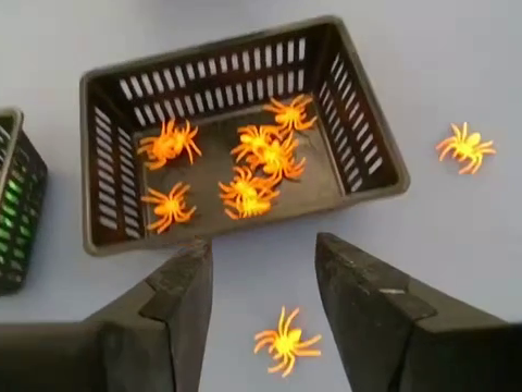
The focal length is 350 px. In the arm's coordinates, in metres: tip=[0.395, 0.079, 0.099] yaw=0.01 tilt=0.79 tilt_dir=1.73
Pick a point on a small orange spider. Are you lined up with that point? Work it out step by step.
Small orange spider: pixel (470, 148)
Going straight down, the gripper lands at: (273, 300)
Offset right in the picture ~ 0.127 m
Offset up in the picture ~ 0.089 m
Picture right, in the arm's axes = (cos(yaw), sin(yaw)) = (cos(0.01), sin(0.01)) = (1.000, 0.010)
Picture up, in the arm's axes = (-sin(yaw), cos(yaw)) = (-0.010, 1.000)
Move = offset right * picture right + offset up * picture up = 0.127 * (1.000, 0.010) + 0.089 * (-0.010, 1.000) = (0.126, 0.090) m
New position = tip + move = (0.395, 0.079) + (0.126, 0.090) = (0.521, 0.169) m
Length of the move = sqrt(0.126**2 + 0.090**2) = 0.155 m
Lined up (within 0.02 m)? 0.155 >= 0.02, so no
